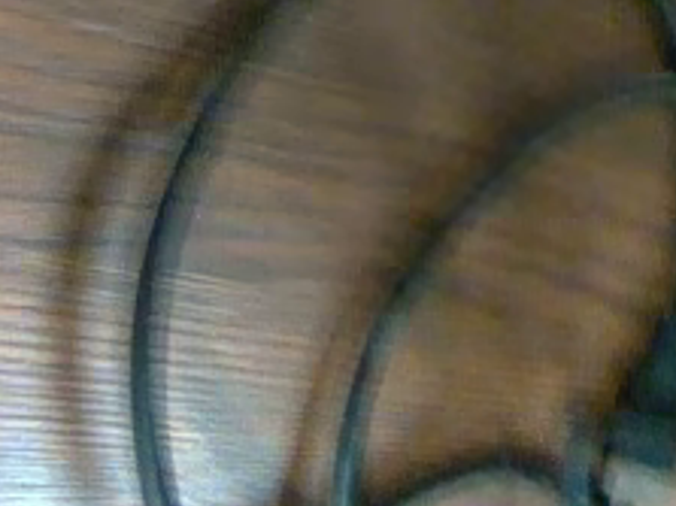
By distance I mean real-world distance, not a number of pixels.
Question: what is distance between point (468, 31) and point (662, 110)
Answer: Approximately 0.071m

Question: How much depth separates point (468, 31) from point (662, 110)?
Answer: Approximately 0.044m

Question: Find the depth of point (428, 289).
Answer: Approximately 0.209m

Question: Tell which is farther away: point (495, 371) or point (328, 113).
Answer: Point (495, 371)

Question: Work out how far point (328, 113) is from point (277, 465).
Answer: Approximately 0.070m

